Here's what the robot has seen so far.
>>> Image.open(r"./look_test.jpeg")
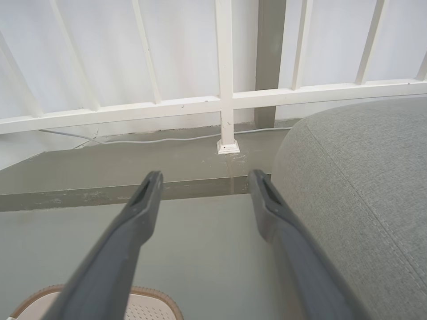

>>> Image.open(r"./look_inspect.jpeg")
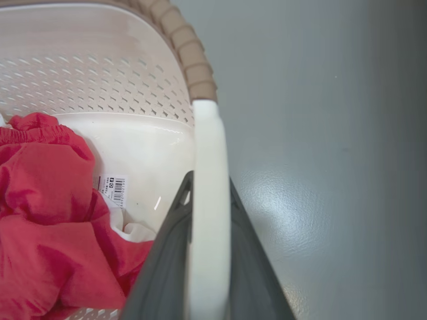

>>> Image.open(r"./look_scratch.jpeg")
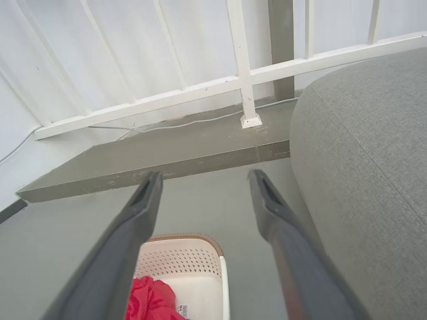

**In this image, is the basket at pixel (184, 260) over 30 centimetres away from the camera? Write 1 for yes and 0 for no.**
1

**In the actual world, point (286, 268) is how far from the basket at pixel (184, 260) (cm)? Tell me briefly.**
I'd say 46.4 centimetres.

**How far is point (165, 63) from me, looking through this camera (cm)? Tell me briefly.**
Somewhere near 90.1 centimetres.

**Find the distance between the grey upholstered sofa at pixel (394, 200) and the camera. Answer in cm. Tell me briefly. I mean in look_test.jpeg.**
Roughly 21.0 centimetres.

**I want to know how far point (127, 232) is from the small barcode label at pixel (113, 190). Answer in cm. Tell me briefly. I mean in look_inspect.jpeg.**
My estimate is 4.6 centimetres.

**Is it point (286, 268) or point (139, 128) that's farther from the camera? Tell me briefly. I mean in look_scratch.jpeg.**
Point (139, 128) sits farther back.

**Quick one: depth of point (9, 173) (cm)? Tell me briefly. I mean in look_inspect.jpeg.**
Estimated at 14.5 centimetres.

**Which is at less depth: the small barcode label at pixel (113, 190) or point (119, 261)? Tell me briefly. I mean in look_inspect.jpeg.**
That would be point (119, 261).

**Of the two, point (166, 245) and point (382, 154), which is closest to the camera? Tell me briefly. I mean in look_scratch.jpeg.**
The nearer one is point (382, 154).

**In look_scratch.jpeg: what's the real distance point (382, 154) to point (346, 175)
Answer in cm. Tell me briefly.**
Looks like 4.7 centimetres.

